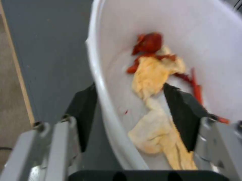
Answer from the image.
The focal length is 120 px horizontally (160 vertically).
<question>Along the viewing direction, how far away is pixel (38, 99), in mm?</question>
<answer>From where the picture was taken, pixel (38, 99) is about 147 millimetres away.</answer>
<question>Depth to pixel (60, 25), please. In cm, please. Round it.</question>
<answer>Pixel (60, 25) is at a depth of 20 centimetres.</answer>
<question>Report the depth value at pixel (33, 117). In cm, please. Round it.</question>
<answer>The range from the camera to pixel (33, 117) is 14 centimetres.</answer>
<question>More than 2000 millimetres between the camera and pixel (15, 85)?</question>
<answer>no</answer>
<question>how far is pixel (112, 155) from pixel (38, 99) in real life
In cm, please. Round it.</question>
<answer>The distance separating pixel (38, 99) and pixel (112, 155) is roughly 10 centimetres.</answer>
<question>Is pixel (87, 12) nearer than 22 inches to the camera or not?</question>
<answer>yes</answer>
